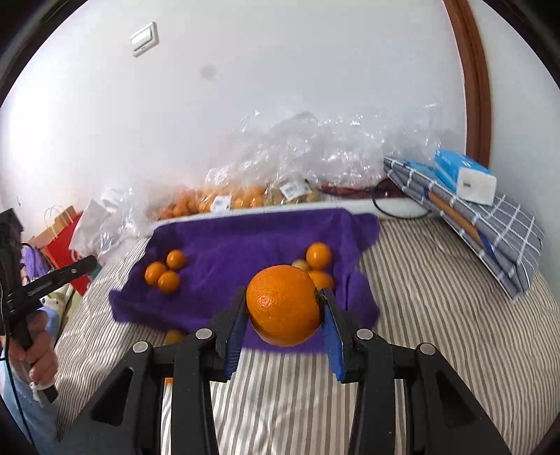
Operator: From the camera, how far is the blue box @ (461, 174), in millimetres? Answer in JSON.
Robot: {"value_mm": 251}
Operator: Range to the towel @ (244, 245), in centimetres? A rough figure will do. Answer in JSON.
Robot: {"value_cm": 34}
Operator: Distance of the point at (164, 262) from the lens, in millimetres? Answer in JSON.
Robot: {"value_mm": 340}
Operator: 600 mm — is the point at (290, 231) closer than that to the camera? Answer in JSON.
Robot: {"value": true}
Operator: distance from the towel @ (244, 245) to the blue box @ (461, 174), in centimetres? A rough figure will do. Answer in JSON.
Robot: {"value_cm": 38}
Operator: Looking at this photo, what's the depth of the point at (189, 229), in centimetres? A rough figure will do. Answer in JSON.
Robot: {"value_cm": 38}
